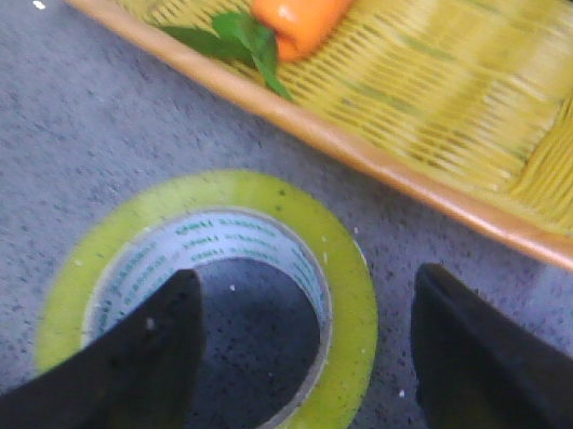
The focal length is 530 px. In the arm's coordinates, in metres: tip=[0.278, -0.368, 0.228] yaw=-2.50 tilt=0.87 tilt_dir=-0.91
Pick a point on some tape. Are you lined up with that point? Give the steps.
Tape: pixel (196, 220)
Spot straight below the gripper: (298, 372)
Offset right in the picture ≈ -0.039 m
Offset up in the picture ≈ 0.053 m
Picture right, in the arm's axes = (cos(yaw), sin(yaw)) = (cos(-2.50), sin(-2.50)) = (-0.801, -0.598)
Picture up, in the arm's axes = (-sin(yaw), cos(yaw)) = (0.598, -0.801)
Move = offset right * picture right + offset up * picture up = -0.039 * (-0.801, -0.598) + 0.053 * (0.598, -0.801) = (0.063, -0.019) m
Target = tip + move = (0.278, -0.368) + (0.063, -0.019) = (0.341, -0.387) m
Distance to move = sqrt(0.063^2 + (-0.019)^2) = 0.066 m
Lined up (within 0.02 m)? 0.066 >= 0.02, so no
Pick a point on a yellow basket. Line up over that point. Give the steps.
Yellow basket: pixel (465, 85)
Spot straight below the gripper: (298, 372)
Offset right in the picture ≈ 0.081 m
Offset up in the picture ≈ 0.145 m
Picture right, in the arm's axes = (cos(yaw), sin(yaw)) = (cos(-2.50), sin(-2.50)) = (-0.801, -0.598)
Picture up, in the arm's axes = (-sin(yaw), cos(yaw)) = (0.598, -0.801)
Move = offset right * picture right + offset up * picture up = 0.081 * (-0.801, -0.598) + 0.145 * (0.598, -0.801) = (0.022, -0.165) m
Target = tip + move = (0.278, -0.368) + (0.022, -0.165) = (0.300, -0.533) m
Distance to move = sqrt(0.022^2 + (-0.165)^2) = 0.166 m
Already lined up (within 0.02 m)? 0.166 >= 0.02, so no
